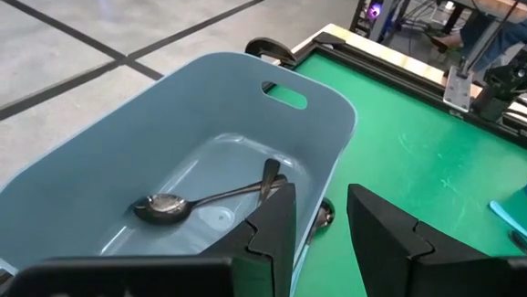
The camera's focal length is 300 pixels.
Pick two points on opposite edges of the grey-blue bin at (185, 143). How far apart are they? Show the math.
True size ≈ 25.8 cm
Opposite edges: (28, 166), (340, 154)
Apparent size = √((340 - 28)² + (166 - 154)²) = 312 px
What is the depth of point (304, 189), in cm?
36.4
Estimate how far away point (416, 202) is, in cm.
39.6
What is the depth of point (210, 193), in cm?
33.3
